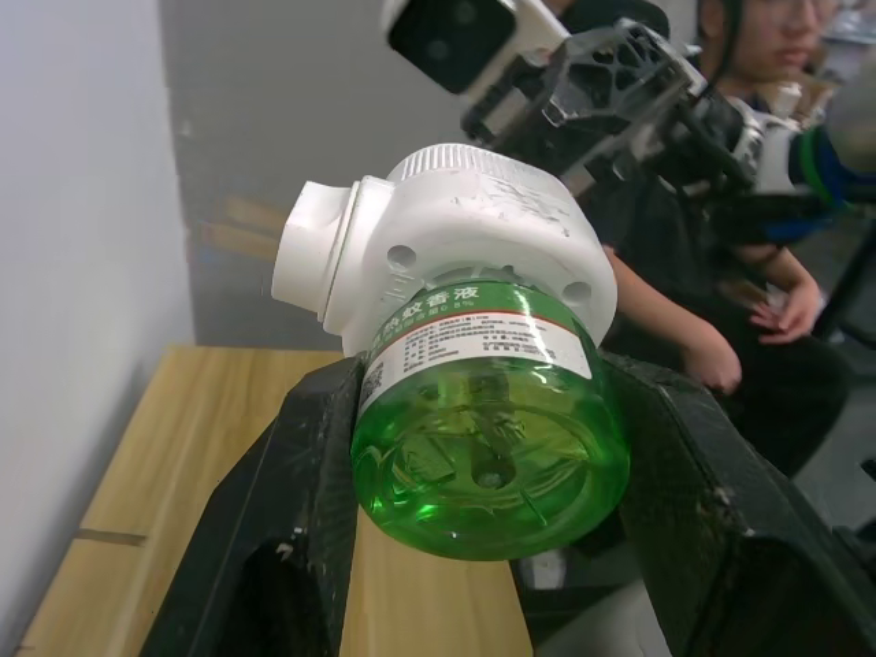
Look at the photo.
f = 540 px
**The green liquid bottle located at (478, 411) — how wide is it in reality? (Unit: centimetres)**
about 4cm

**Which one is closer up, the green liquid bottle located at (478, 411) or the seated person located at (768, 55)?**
the green liquid bottle

